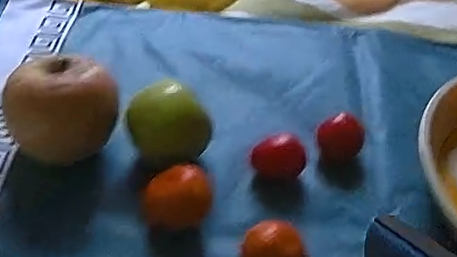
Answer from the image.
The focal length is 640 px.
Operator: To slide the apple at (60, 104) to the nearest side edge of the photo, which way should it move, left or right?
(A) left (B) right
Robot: (A) left
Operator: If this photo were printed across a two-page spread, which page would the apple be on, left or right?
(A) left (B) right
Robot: (A) left
